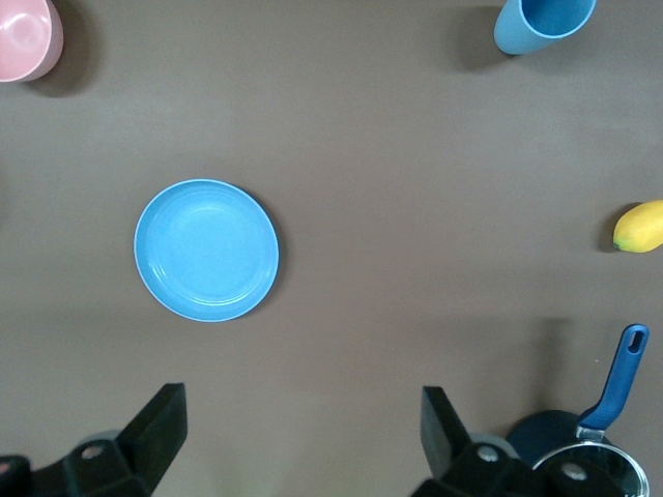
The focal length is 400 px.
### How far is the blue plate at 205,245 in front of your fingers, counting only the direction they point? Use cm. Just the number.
40

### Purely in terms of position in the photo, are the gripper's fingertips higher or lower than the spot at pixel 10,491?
higher

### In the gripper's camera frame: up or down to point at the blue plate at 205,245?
up

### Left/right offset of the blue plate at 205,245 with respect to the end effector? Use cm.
16 to the left

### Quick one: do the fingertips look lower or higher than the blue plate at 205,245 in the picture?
lower

